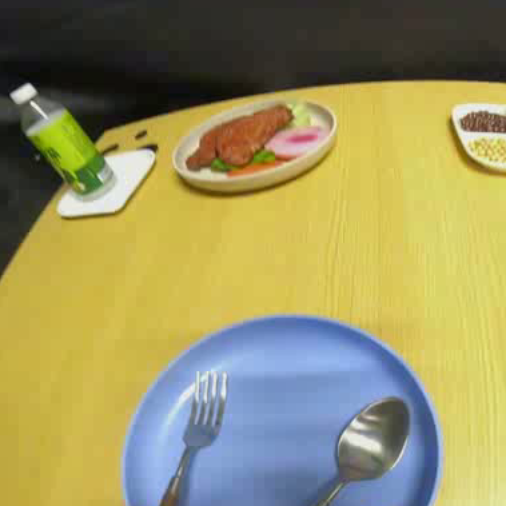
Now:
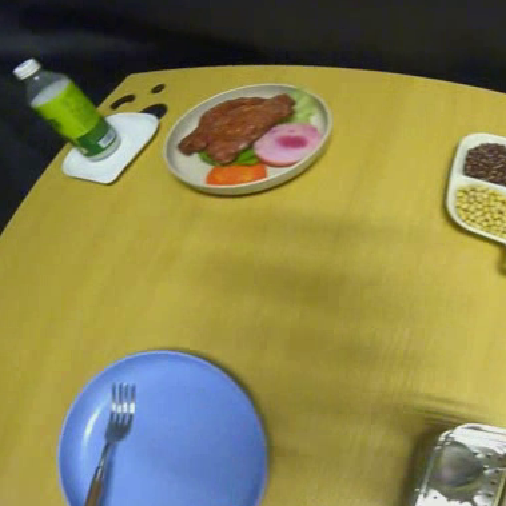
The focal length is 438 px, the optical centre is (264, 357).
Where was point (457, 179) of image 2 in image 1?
[465, 136]
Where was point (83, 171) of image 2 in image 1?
[82, 210]
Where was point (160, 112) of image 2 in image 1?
[154, 148]
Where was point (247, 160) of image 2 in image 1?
[264, 159]
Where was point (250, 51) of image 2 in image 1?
[225, 87]
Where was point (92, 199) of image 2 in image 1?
[99, 230]
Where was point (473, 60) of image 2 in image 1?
[429, 58]
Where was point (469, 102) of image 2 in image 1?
[439, 89]
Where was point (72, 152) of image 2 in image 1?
[66, 197]
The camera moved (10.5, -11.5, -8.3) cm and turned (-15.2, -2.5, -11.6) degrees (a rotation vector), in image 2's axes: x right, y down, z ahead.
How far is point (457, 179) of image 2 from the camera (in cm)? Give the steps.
Same point in image 1: (465, 136)
Lens distortion: too large to triangulate
Depth by eye: about 39.4 cm
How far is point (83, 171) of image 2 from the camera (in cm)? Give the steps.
Same point in image 1: (82, 210)
Lens distortion: too large to triangulate
Depth by eye: about 56.1 cm
